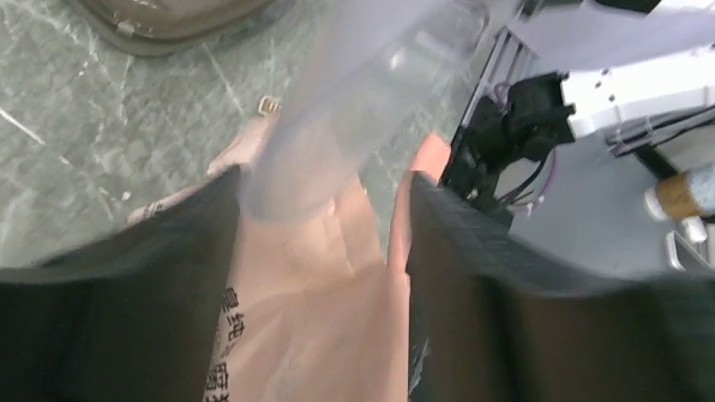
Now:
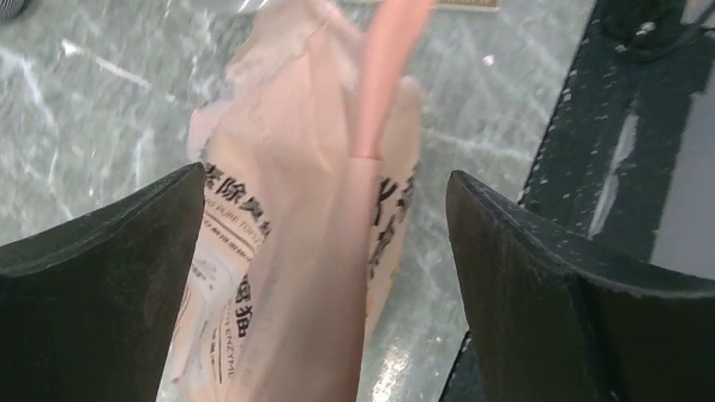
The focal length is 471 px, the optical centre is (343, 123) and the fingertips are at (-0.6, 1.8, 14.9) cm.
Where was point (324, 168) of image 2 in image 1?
[349, 276]
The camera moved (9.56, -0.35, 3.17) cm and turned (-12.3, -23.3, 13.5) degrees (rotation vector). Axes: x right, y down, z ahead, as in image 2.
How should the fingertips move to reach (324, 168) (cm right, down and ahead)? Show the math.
Same point in image 1: (349, 276)
Lens distortion: small
With the camera's turn undone = (349, 276) rotated by (12.3, 23.3, -13.5) degrees = (574, 150)
Disparity in x = 574 - 324 = 250 px
Pixels from centre = 574 - 343 = 231 px
Depth = (focal length × move right - pixels from centre × move ahead) / disparity = (471 × 9.56 - 231 × 3.17) / 250 = (4502.76 - 732.27) / 250 = 3770.49 / 250 = 15.1 cm
Right of the camera = (x - centre x) × depth / focal length = (324 - 343) × 15.1 / 471 = -0.6 cm
Down from the camera = (y - centre y) × depth / focal length = (168 - 123) × 15.1 / 471 = 1.4 cm
Offset = (right, down, depth) - fingertips = (-0.6, 1.4, 15.1) - (-0.6, 1.8, 14.9) = (0.0, -0.4, 0.2) cm
Is that point where the fingertips would close? yes
